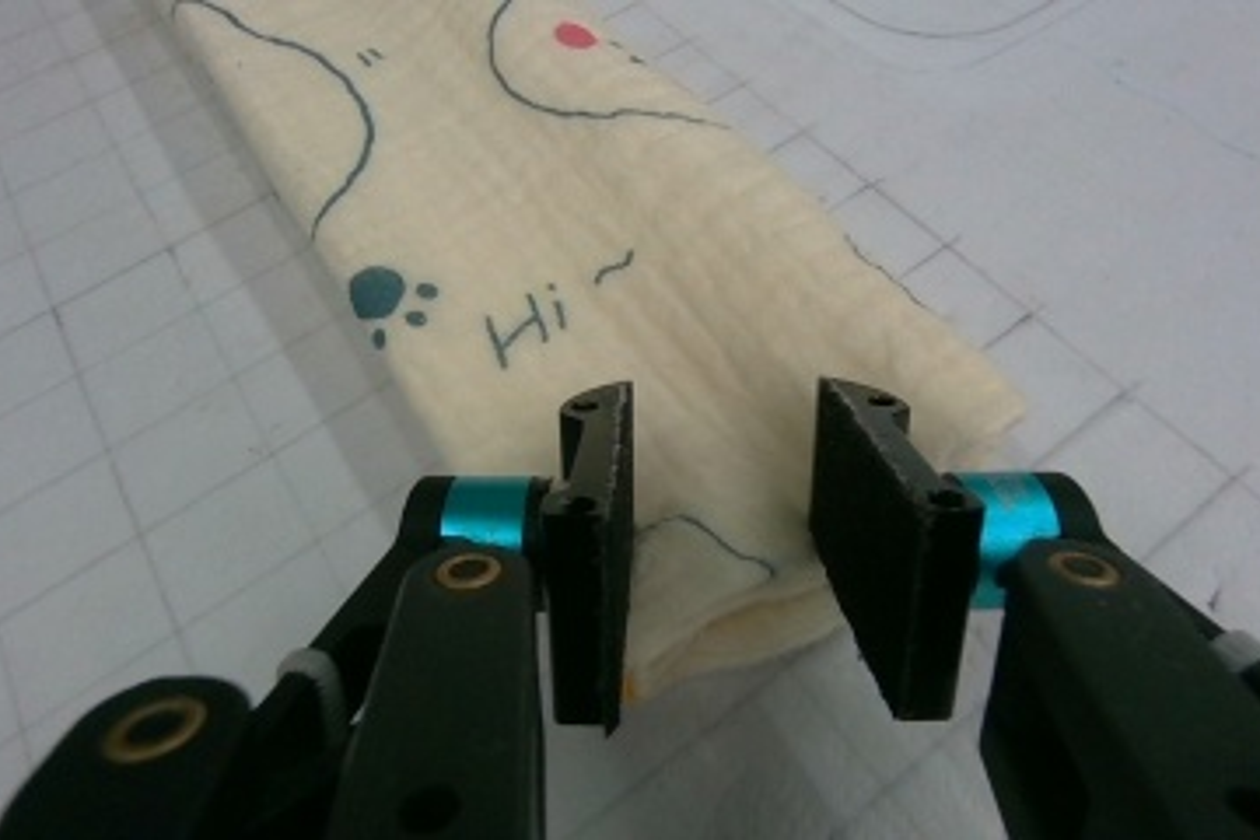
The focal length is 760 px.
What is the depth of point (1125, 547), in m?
0.109
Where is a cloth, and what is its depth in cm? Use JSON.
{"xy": [572, 246], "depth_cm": 12.9}
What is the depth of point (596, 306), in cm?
12.1
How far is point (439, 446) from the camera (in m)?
0.112
